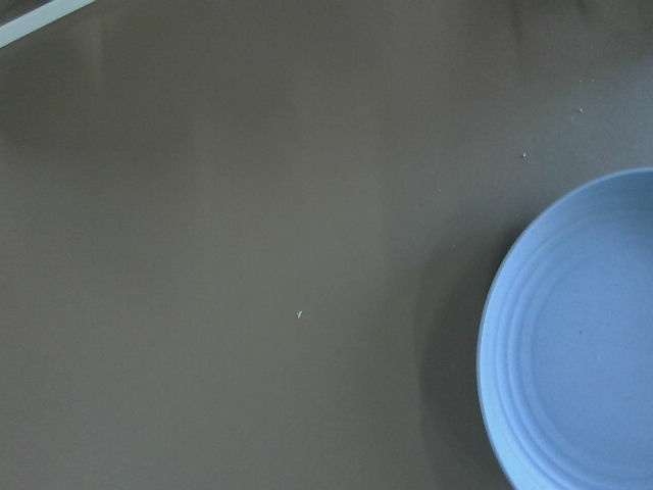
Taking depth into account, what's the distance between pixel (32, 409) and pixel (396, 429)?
About 203 millimetres.
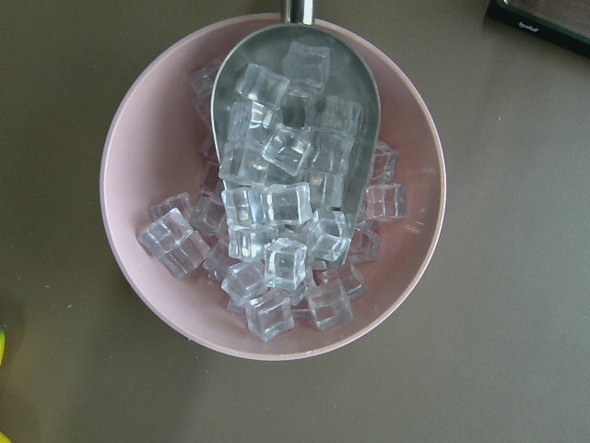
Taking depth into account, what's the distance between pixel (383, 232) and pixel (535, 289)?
About 147 millimetres.
